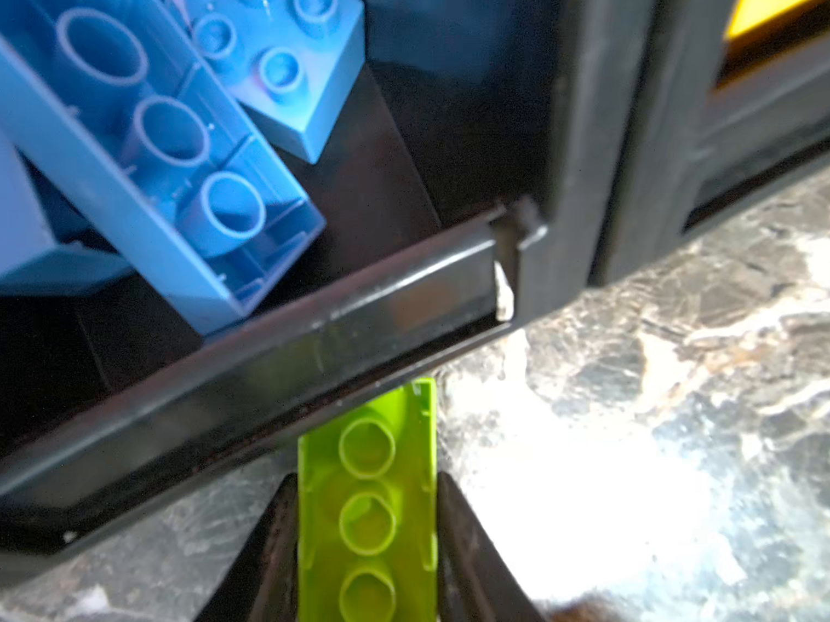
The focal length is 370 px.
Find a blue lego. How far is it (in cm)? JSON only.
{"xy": [63, 43], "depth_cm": 6.0}
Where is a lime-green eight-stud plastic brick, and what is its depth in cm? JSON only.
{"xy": [370, 456], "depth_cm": 8.8}
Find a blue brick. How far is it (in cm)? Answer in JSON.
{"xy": [274, 25], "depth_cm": 8.1}
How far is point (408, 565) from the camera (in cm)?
8.4
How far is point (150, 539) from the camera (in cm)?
9.9
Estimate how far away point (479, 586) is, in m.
0.061
